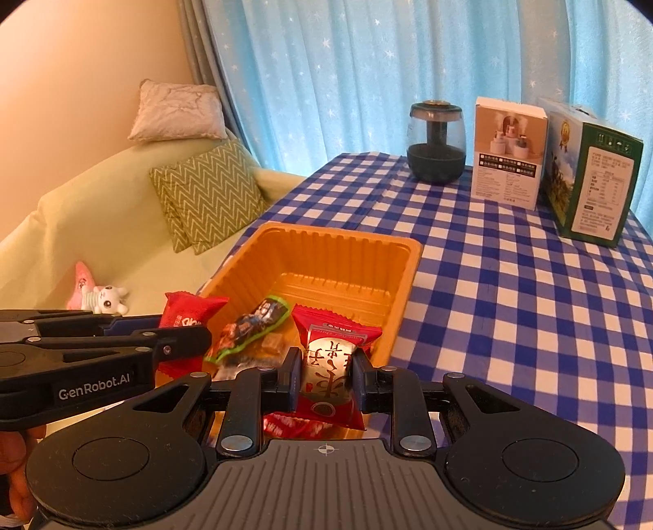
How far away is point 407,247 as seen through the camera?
0.34 metres

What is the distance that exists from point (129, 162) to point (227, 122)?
53.0 cm

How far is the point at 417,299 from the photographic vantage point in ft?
1.20

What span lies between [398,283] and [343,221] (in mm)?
194

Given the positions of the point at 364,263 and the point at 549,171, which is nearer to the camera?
the point at 364,263

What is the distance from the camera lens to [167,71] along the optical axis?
114.6 centimetres

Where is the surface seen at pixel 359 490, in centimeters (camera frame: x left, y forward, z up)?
(-0.6, 4.5, -3.7)

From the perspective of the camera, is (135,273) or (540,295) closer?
(540,295)

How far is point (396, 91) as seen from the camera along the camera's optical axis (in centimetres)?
79.1

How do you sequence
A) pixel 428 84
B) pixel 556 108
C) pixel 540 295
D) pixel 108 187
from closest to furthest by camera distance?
pixel 540 295 < pixel 556 108 < pixel 428 84 < pixel 108 187

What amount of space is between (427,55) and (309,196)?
554 mm

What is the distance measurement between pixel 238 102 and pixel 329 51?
0.60 metres

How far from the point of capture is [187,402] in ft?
0.23

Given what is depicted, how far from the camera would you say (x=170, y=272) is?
3.567ft

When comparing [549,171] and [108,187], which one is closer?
[549,171]

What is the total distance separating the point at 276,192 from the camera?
124.4 centimetres

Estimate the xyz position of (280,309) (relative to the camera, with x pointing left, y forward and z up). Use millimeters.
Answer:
(53, 352, -32)

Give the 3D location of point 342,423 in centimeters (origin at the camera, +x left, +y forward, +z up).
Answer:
(-0.8, 13.4, -6.7)

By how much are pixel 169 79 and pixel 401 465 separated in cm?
177.3

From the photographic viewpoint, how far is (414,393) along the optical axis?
78mm

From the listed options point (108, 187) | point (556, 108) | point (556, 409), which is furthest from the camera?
point (108, 187)

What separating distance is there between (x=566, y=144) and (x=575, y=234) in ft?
0.51

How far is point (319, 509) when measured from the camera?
0.131 feet
